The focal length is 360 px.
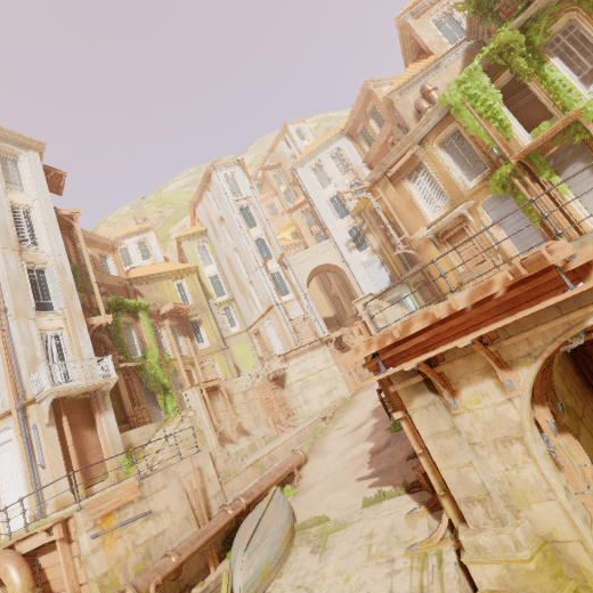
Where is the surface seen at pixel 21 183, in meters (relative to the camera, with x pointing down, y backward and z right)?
(-6.67, -20.05, -16.15)

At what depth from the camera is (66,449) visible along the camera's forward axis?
50.1ft

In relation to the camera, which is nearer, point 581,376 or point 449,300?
point 449,300

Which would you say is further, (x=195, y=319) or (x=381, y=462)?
(x=195, y=319)

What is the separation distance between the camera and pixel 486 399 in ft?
24.2

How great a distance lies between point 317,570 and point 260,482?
227 inches

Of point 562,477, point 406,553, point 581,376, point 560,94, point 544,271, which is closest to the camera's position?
point 544,271

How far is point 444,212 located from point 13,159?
24.8 meters

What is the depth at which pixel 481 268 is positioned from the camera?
18.1 m

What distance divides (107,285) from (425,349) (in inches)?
1090

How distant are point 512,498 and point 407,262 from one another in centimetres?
2646

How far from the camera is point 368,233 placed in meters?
34.4

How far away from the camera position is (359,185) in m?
35.5

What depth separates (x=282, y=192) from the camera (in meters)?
61.8

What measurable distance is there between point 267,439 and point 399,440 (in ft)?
33.6

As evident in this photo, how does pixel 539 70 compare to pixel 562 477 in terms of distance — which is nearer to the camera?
pixel 562 477

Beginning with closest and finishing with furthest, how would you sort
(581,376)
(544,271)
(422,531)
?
(544,271)
(422,531)
(581,376)

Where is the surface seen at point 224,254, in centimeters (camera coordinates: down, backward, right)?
(-446, -3784, -772)

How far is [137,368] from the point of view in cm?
2367

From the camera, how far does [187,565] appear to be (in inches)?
439

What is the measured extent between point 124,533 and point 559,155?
20.3m

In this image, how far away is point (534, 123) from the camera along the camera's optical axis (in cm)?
2355

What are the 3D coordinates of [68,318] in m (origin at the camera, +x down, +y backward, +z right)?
(1.11, -18.04, -11.71)
